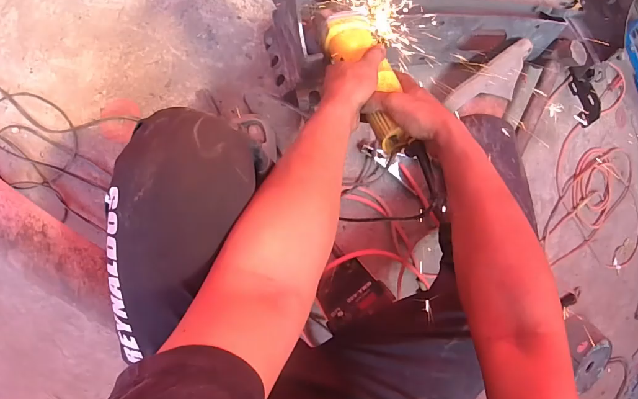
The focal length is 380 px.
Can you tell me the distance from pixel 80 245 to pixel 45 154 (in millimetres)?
292

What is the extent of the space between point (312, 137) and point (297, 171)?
53mm

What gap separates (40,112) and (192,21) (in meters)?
0.36

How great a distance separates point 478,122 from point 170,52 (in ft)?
2.06

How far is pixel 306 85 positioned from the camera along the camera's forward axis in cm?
57.7

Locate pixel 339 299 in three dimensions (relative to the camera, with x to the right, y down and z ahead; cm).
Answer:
(4.1, 19.6, 72.9)

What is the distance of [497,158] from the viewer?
2.275 ft

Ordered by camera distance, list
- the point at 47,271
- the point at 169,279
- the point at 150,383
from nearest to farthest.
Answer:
1. the point at 150,383
2. the point at 169,279
3. the point at 47,271

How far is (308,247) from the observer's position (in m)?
0.31

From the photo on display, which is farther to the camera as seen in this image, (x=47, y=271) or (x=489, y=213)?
(x=47, y=271)

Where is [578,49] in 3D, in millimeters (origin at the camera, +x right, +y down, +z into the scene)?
(593, -358, 666)

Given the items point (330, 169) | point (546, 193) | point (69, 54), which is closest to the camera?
point (330, 169)

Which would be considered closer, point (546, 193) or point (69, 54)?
point (69, 54)

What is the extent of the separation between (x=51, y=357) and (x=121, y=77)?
694 mm

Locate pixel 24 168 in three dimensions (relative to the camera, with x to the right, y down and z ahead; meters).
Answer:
(-0.618, -0.085, 0.624)

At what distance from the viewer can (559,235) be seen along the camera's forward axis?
0.97 meters

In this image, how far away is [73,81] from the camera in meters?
0.62

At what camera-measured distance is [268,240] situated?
0.29 m

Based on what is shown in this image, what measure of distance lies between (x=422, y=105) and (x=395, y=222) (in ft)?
1.48

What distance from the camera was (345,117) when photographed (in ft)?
1.35

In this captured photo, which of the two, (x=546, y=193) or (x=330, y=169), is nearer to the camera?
(x=330, y=169)

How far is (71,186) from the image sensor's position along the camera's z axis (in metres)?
0.66

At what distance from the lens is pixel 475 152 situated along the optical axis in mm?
363
